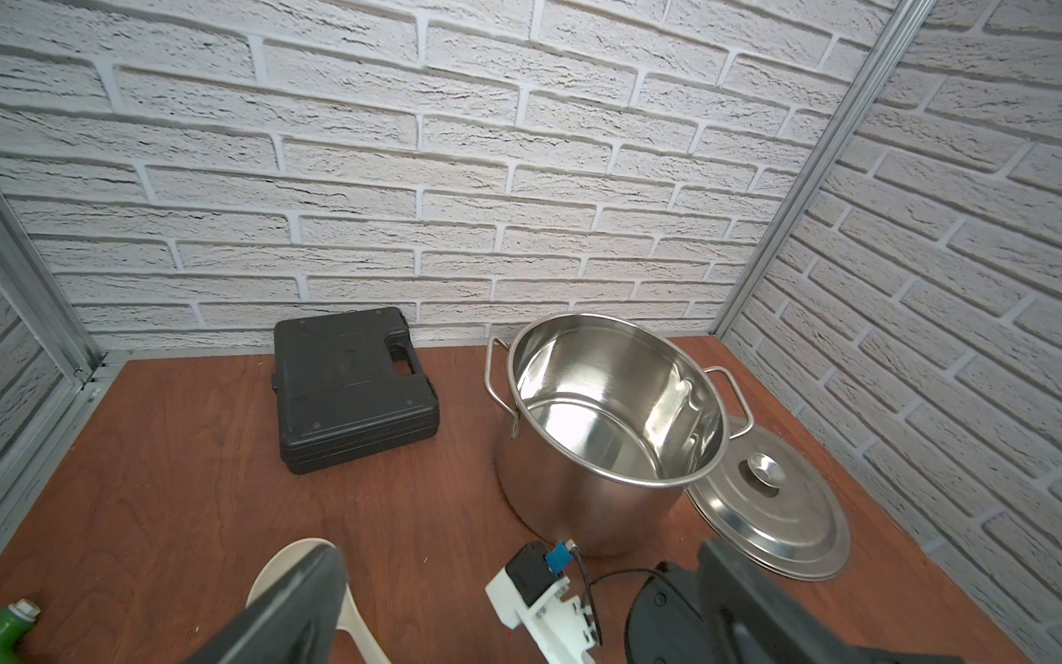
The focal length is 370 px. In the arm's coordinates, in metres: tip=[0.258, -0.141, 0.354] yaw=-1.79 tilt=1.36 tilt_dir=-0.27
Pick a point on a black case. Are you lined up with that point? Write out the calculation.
Black case: at (352, 409)
Going straight down, the gripper lands: below the picture
Offset right in the picture ≈ -0.152 m
Offset up in the picture ≈ 0.272 m
Picture right, in the arm's axes = (cos(yaw), sin(yaw)) = (cos(-1.79), sin(-1.79)) = (-0.217, -0.976)
Picture up, in the arm's axes = (-sin(yaw), cos(yaw)) = (0.976, -0.217)
Move = offset right * picture right + offset up * picture up = -0.152 * (-0.217, -0.976) + 0.272 * (0.976, -0.217) = (0.298, 0.089) m
Goal = tip + move = (0.258, -0.141) + (0.298, 0.089) = (0.556, -0.052) m
Length of the move = sqrt(0.298^2 + 0.089^2) = 0.311 m
Lined up (within 0.02 m)? 0.311 >= 0.02, so no
